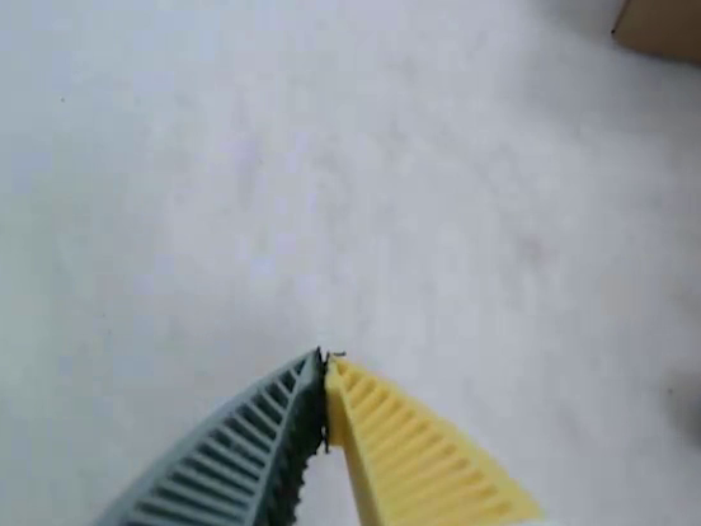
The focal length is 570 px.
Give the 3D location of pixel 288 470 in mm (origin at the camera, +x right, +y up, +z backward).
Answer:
(-10, -35, -97)

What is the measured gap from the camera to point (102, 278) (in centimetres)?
17.8

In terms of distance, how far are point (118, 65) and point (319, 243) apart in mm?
101

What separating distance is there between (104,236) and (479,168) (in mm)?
119

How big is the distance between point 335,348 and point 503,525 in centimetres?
8.6

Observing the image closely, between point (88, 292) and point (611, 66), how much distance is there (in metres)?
0.178

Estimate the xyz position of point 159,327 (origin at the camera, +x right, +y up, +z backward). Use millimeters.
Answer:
(-57, -19, -171)

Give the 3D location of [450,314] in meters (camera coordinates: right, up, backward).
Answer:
(0.028, -0.015, -0.162)

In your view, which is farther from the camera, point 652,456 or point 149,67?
point 149,67

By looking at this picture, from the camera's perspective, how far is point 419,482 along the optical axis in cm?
9.1

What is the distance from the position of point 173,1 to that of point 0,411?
14.9 cm

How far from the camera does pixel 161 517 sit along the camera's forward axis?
0.083 metres

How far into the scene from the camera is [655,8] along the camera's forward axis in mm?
160

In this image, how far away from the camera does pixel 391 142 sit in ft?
0.595

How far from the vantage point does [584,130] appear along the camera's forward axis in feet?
0.574

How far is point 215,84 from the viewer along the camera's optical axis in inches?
7.72

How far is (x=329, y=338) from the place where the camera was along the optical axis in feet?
0.538

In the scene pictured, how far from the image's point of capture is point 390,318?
164 millimetres

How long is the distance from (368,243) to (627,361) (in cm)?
7.8
